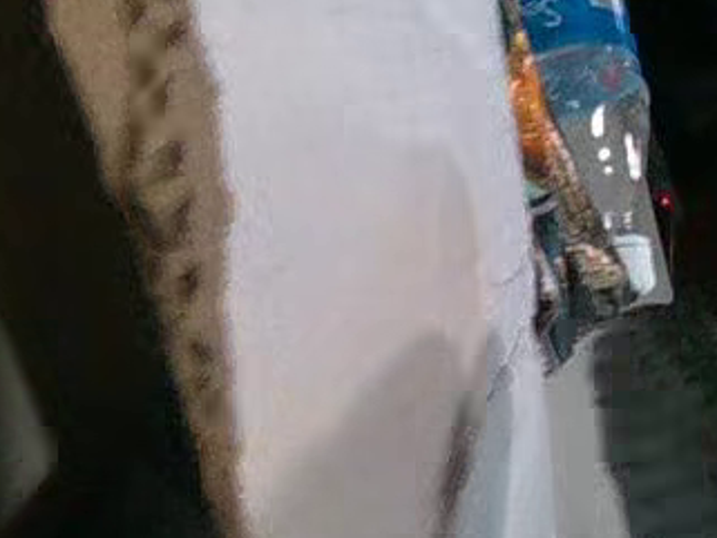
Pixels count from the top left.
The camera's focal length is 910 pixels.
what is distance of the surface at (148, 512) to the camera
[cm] roughly 7.8 centimetres
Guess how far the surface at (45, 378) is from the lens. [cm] roughly 7.9 centimetres
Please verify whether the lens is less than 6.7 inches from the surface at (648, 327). yes
